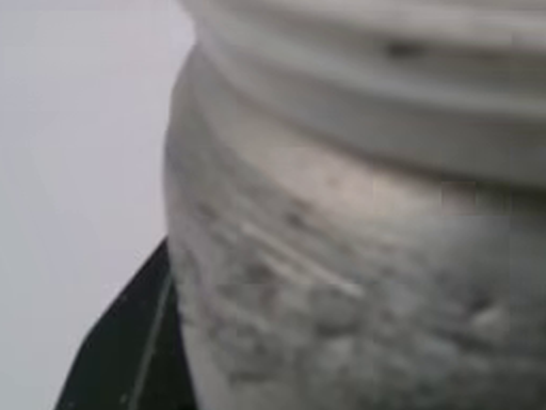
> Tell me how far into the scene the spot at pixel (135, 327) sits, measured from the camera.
2.8in
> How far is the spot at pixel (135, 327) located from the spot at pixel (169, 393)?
0.3in
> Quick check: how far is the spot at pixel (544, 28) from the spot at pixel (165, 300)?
1.7in
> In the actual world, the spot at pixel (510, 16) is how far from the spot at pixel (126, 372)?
1.8in
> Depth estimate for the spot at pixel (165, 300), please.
2.6in
